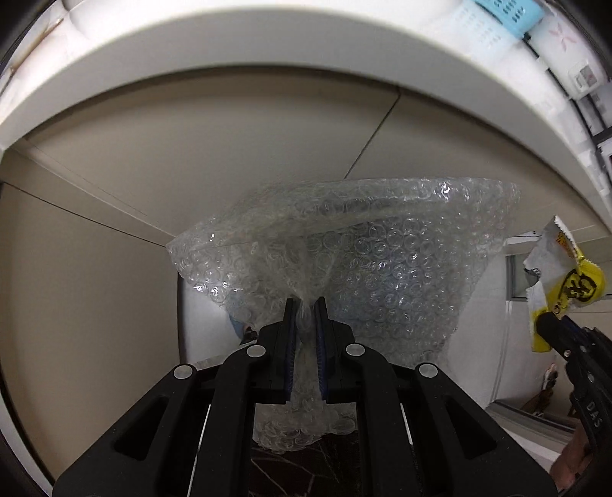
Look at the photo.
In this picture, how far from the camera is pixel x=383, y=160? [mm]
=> Approx. 190 millimetres
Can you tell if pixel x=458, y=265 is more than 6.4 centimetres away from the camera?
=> Yes
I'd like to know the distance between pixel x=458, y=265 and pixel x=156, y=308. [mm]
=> Approx. 742 millimetres
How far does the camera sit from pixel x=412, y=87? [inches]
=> Approx. 3.2 inches
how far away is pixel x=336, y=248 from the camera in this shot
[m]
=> Approx. 0.138 metres
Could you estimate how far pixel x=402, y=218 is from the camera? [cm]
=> Approx. 13.9 centimetres
